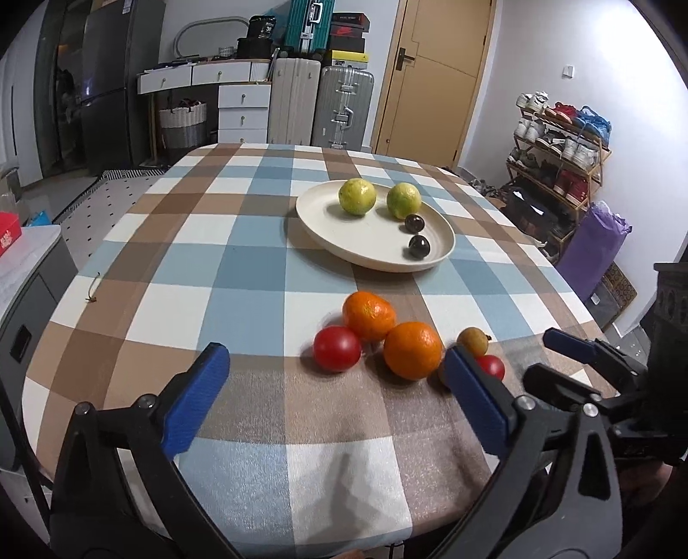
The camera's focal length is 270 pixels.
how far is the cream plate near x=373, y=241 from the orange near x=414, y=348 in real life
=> Roughly 6.7 in
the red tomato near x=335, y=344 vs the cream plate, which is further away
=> The cream plate
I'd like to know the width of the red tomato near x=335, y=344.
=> Roughly 1.2 in
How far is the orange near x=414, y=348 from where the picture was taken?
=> Roughly 6.2 in
